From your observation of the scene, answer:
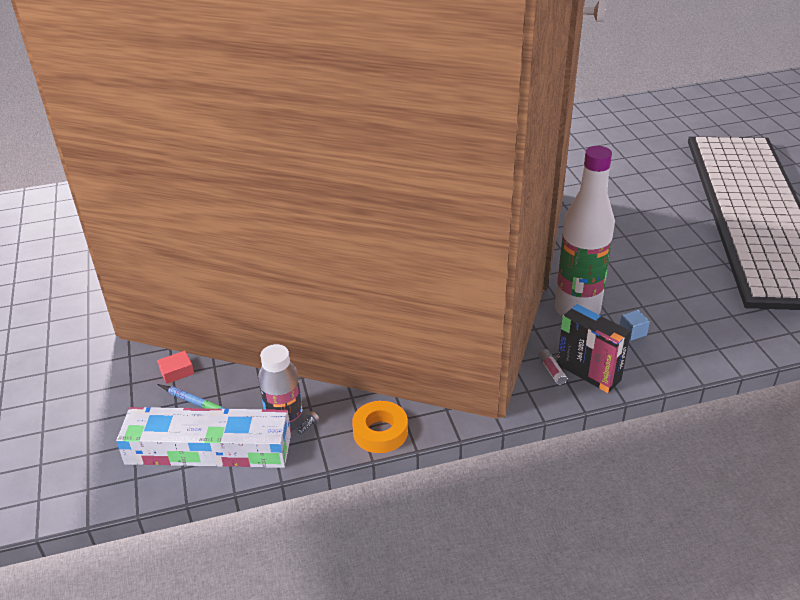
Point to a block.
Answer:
[175,367]

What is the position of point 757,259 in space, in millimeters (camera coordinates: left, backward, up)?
(-487, -1185, 55)

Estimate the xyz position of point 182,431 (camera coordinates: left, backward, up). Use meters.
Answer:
(0.235, -0.939, -0.142)

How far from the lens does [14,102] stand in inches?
123.71

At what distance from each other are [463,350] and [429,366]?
5.2 centimetres

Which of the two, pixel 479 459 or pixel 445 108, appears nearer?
pixel 445 108

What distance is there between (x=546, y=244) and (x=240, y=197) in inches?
15.97

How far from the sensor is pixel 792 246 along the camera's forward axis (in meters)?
1.21

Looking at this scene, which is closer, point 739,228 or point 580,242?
point 580,242

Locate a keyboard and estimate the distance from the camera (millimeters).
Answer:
[753, 217], 1262 millimeters

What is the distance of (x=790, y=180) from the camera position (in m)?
1.37

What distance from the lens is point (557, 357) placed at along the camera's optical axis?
1.07m

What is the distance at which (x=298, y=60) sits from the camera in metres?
0.78

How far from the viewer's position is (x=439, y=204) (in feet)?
2.74

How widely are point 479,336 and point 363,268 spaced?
143 mm

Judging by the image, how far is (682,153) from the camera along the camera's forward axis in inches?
56.66

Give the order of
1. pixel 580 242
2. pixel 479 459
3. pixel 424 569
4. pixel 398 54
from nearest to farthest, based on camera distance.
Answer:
1. pixel 398 54
2. pixel 580 242
3. pixel 424 569
4. pixel 479 459

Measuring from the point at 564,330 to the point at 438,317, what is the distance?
7.07 inches

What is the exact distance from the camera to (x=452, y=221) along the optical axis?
33.17 inches
